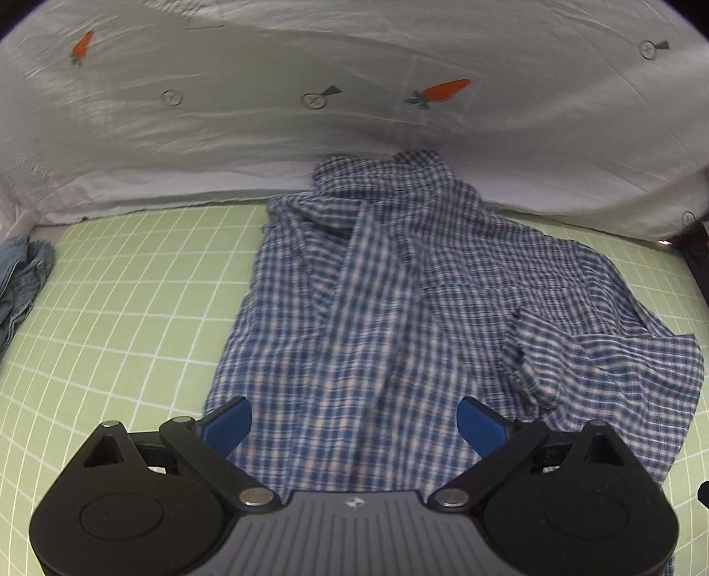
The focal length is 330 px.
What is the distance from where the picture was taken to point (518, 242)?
1.133ft

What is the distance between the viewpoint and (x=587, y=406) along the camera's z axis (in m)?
0.207

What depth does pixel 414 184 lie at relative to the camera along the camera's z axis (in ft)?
1.131

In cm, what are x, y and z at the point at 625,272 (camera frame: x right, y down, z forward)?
(36.7, -6.5, 32.8)

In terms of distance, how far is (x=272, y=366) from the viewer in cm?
22.7

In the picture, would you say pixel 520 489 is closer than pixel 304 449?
Yes

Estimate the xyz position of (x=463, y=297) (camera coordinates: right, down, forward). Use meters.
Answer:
(0.100, -0.021, 0.289)

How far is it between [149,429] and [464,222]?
0.374 meters

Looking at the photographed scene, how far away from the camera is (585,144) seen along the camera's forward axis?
11.27 inches

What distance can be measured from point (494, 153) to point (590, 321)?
8.96 inches

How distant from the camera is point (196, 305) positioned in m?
0.301

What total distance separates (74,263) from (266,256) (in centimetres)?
34.5

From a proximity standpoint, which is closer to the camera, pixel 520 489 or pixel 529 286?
pixel 520 489

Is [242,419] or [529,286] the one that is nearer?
[242,419]

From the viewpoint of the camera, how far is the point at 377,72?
27.0 cm

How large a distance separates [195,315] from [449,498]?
0.965 ft

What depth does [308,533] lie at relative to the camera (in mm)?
50

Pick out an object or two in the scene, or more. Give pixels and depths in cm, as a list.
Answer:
- green grid mat (132,310): 29.9 cm
- plaid shirt (399,319): 22.9 cm
